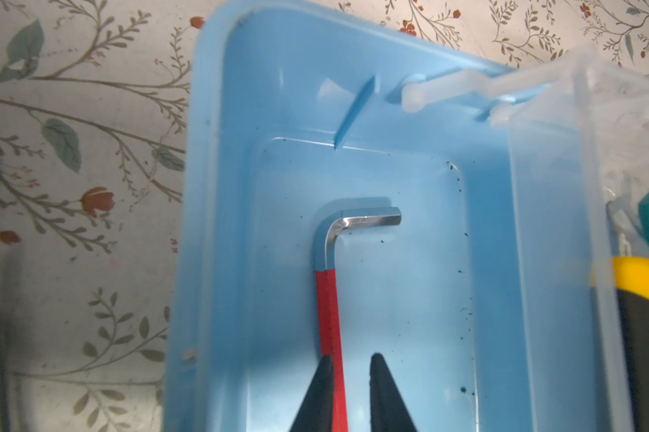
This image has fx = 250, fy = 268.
Q1. How far would my fingertips travel in a straight line to get to the red-sleeved hex key near (329, 303)? Measure in cm.
A1. 3.9

